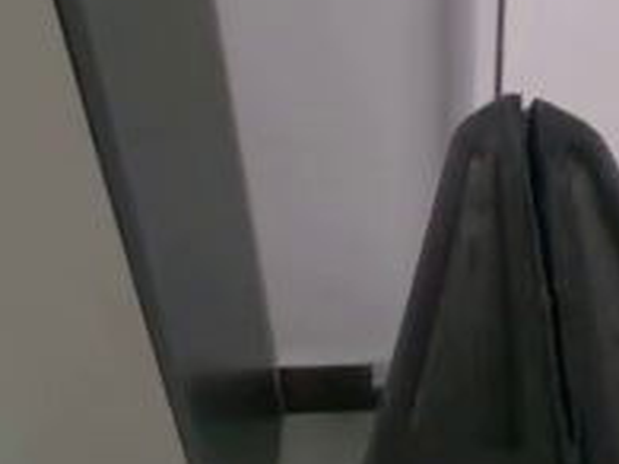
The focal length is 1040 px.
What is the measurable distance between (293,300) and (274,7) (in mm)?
307

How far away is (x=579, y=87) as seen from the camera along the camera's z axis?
461 mm

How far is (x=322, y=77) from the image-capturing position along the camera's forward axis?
79.1cm

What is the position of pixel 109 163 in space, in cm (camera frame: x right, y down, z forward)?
(-9.3, -3.3, 50.7)

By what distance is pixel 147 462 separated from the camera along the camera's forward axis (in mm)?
677

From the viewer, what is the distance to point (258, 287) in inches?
36.31

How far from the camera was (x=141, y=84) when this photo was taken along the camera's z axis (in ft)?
1.777

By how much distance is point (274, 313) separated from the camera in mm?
979

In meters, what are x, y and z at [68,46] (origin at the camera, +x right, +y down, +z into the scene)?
(-0.103, -0.081, 0.463)

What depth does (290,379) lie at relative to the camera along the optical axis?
1039 millimetres

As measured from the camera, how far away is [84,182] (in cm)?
51.4

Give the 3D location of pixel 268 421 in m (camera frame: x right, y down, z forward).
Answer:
(-0.035, 0.172, 0.977)

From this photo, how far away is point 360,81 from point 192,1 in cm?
16.6

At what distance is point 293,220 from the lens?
0.896 m
